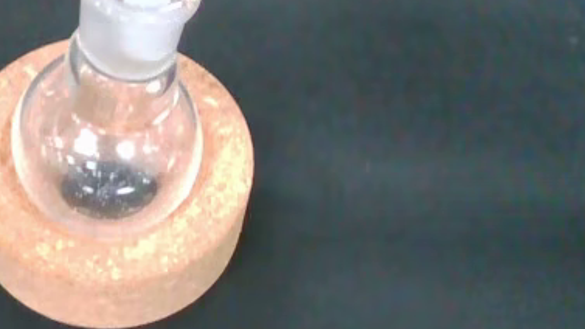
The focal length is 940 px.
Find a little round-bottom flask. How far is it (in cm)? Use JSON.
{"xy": [107, 134], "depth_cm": 23.5}
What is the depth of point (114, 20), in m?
0.20
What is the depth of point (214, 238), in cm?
24.4
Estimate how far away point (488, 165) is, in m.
0.29
